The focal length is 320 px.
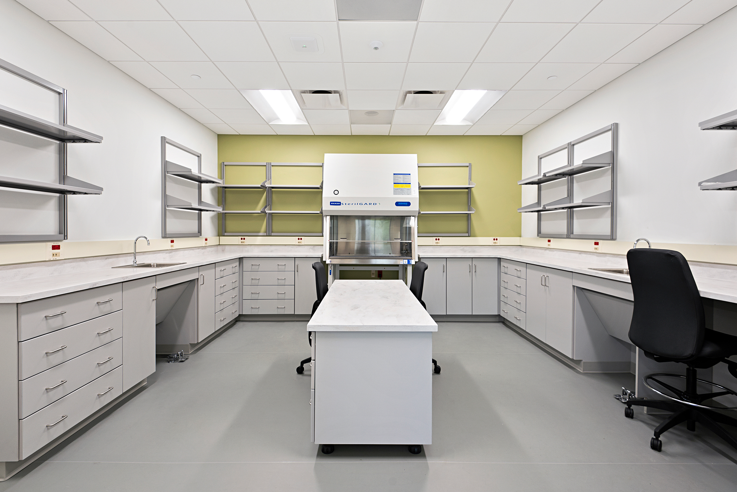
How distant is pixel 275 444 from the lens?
1.84 m

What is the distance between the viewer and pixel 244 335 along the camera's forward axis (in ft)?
12.7

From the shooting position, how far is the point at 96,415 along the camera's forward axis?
2.05m

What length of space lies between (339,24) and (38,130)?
2.19m

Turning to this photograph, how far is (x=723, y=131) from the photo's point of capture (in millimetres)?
2211

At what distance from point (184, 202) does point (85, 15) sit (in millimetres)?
1981

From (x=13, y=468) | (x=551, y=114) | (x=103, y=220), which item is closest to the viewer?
(x=13, y=468)

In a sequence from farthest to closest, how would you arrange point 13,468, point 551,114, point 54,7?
1. point 551,114
2. point 54,7
3. point 13,468

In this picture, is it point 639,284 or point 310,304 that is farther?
point 310,304

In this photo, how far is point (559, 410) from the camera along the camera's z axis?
2219 millimetres

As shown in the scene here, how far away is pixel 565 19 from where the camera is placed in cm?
232

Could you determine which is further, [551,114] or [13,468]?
[551,114]

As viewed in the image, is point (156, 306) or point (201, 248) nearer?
point (156, 306)

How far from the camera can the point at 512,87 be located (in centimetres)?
341

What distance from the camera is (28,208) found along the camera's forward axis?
2.19 meters

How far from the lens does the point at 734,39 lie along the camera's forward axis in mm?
2164

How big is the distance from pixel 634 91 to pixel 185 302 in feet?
15.3

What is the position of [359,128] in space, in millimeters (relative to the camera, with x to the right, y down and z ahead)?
(-131, -1715, 4703)

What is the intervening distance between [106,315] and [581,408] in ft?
10.6

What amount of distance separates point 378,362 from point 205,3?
255 centimetres

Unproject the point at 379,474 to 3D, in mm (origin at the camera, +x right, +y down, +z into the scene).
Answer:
(56, 1120, 1586)

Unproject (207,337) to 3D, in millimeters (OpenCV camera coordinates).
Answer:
(-1760, 1005, 3533)

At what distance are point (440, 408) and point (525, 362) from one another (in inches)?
51.1
